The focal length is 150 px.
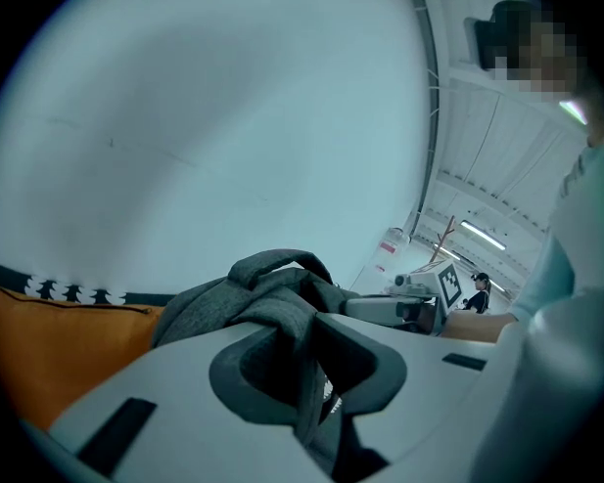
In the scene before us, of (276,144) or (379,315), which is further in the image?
(276,144)

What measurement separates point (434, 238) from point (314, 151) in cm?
600.4

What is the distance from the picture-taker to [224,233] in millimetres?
333

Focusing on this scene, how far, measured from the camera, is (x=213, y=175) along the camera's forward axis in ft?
0.840

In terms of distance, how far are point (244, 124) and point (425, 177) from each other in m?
3.397

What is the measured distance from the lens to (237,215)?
33.5 centimetres

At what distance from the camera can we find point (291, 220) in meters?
0.465

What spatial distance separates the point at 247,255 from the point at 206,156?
0.273m

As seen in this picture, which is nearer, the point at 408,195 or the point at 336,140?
the point at 336,140

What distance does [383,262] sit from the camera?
4.712ft

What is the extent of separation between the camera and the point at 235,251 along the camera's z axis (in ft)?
1.237

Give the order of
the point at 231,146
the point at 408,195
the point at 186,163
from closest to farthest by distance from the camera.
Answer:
the point at 186,163, the point at 231,146, the point at 408,195

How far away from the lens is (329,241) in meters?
0.702

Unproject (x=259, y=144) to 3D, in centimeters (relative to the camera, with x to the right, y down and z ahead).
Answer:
(-9.3, -21.5, 28.5)

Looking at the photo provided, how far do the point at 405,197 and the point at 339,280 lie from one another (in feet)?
4.403

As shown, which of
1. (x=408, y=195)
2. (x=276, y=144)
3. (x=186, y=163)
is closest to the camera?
(x=186, y=163)

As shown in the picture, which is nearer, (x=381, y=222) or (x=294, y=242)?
(x=294, y=242)

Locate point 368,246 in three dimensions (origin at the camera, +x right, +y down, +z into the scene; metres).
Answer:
(0.596, 0.049, 1.260)

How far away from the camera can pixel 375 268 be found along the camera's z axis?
57.12 inches

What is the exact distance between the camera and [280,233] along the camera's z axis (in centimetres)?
46.0

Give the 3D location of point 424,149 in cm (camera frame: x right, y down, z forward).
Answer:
(157.1, -118.4, 138.1)

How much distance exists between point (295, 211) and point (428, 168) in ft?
9.945

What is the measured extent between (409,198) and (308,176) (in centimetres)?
206.9
